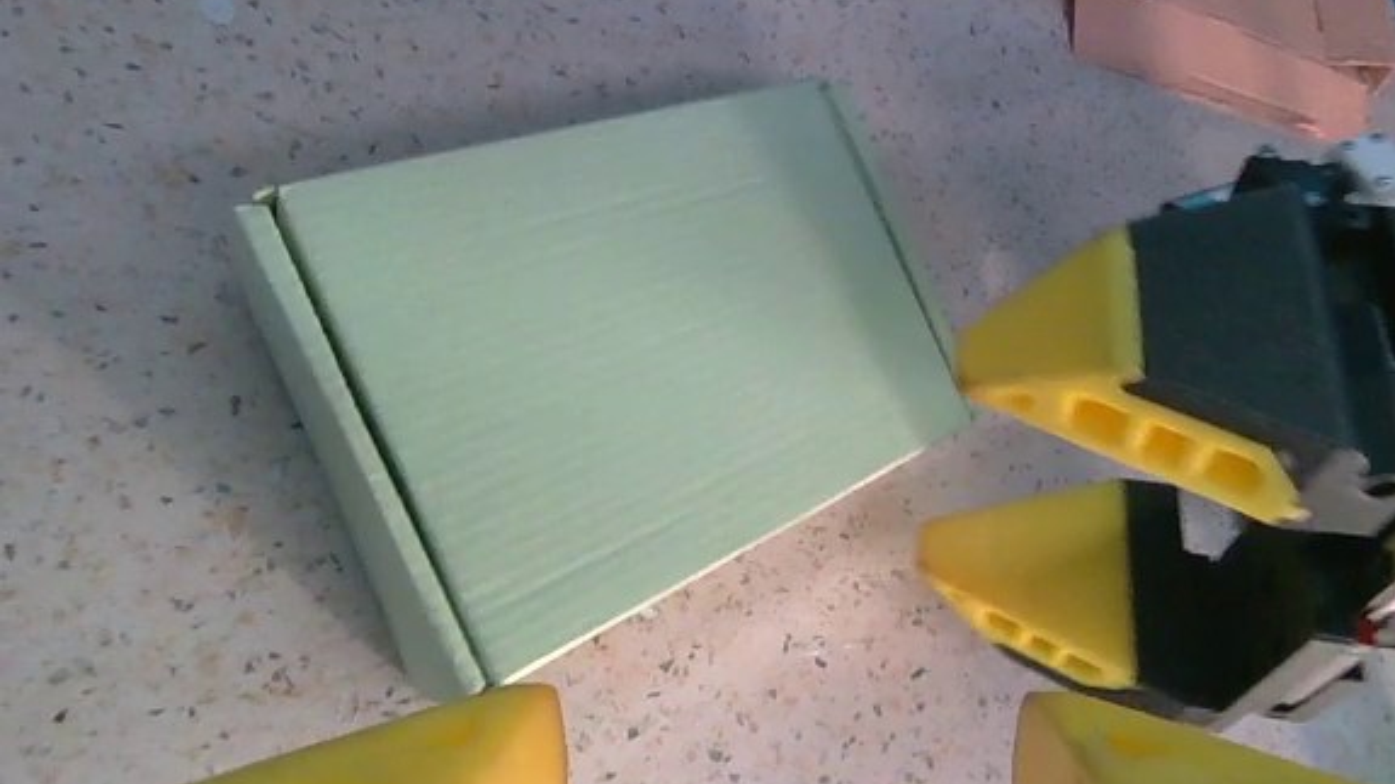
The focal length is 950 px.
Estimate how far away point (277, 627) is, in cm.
19.3
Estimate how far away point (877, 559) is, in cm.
27.5
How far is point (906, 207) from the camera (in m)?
0.317
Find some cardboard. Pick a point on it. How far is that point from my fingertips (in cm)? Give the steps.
Where the fingertips would meet: pixel (789, 741), depth ≈ 9.3 cm
Cardboard: pixel (585, 358), depth ≈ 19.3 cm
Forward = object depth − fingertip depth = 19.3 − 9.3 = 10.0 cm
Right of the fingertips ≈ -4.0 cm
Down from the fingertips ≈ -4.2 cm
Distance = √(forward² + right² + down²) = √(10.0² + (-4.0)² + (-4.2)²) = 11.6 cm
